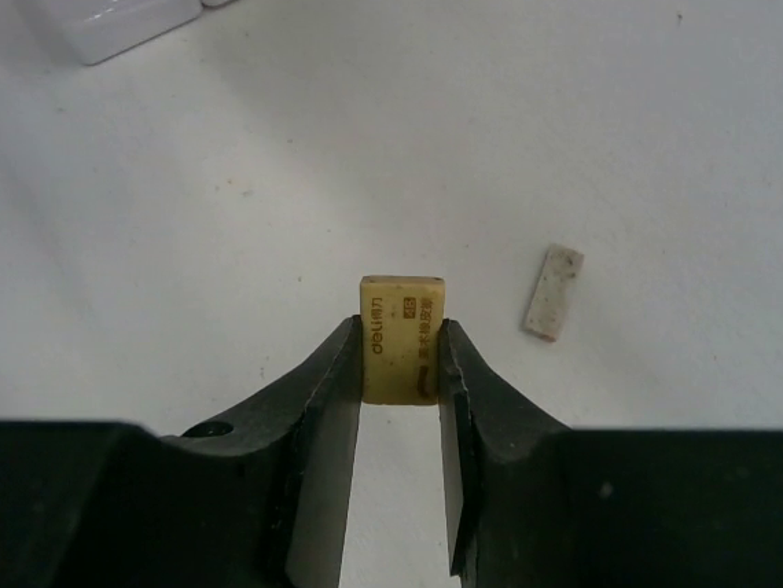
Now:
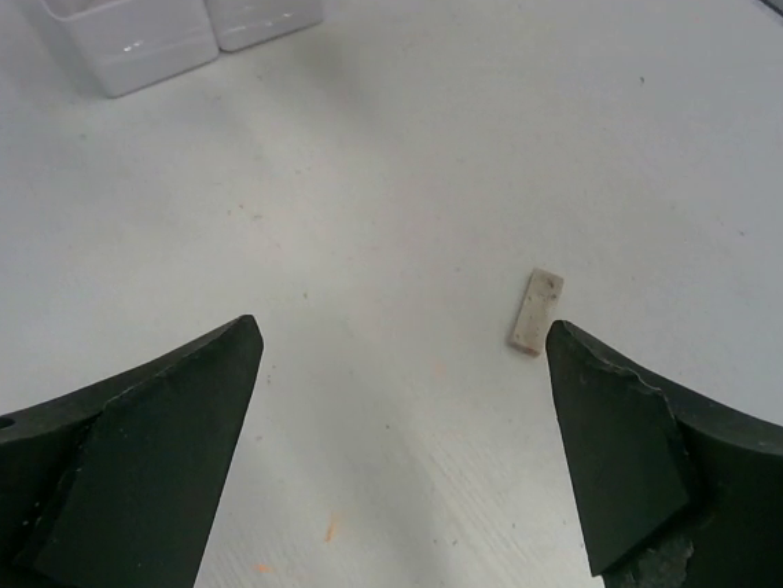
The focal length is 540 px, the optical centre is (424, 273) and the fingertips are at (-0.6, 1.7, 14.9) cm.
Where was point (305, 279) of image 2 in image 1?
[299, 261]
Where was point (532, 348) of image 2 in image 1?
[547, 333]
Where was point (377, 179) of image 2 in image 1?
[376, 146]
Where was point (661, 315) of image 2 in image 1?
[695, 292]
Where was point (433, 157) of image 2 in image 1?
[438, 119]
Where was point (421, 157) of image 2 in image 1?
[425, 120]
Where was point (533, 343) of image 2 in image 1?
[548, 328]
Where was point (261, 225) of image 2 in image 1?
[251, 203]
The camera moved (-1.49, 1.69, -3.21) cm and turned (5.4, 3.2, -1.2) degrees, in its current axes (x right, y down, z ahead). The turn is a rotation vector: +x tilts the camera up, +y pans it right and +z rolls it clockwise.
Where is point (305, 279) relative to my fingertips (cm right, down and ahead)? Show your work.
In image 1: (299, 261)
Lens distortion: small
With the camera's turn undone = (299, 261) rotated by (-5.4, -3.2, 1.2) degrees = (266, 309)
Shift in x = 266 - 305 = -39 px
Pixels from centre = 266 - 424 = -158 px
Depth = (focal length * move right - pixels from centre * move ahead) / shift = (540 * (-1.49) - (-158) * (-3.21)) / (-39) = (-804.6 - 507.18) / (-39) = -1311.78 / (-39) = 33.6 cm
Right of the camera = (x - centre x) * depth / focal length = (305 - 424) * 33.6 / 540 = -7.4 cm
Down from the camera = (y - centre y) * depth / focal length = (279 - 273) * 33.6 / 540 = 0.4 cm
From the fingertips = (right, down, depth) - fingertips = (-7.4, 0.4, 33.6) - (-0.6, 1.7, 14.9) = (-6.8, -1.3, 18.7) cm
Between the fingers? no
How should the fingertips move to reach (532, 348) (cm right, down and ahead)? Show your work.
In image 1: (547, 333)
Lens distortion: small
With the camera's turn undone = (547, 333) rotated by (-5.4, -3.2, 1.2) degrees = (515, 387)
Shift in y = 387 - 348 = 39 px
Pixels from centre = 387 - 273 = 114 px
Depth = (focal length * move down - pixels from centre * move ahead) / shift = (540 * 1.69 - 114 * (-3.21)) / 39 = (912.6 - (-365.94)) / 39 = 1278.54 / 39 = 32.8 cm
Right of the camera = (x - centre x) * depth / focal length = (532 - 424) * 32.8 / 540 = 6.6 cm
Down from the camera = (y - centre y) * depth / focal length = (348 - 273) * 32.8 / 540 = 4.6 cm
From the fingertips = (right, down, depth) - fingertips = (6.6, 4.6, 32.8) - (-0.6, 1.7, 14.9) = (7.2, 2.9, 17.9) cm
Between the fingers? no
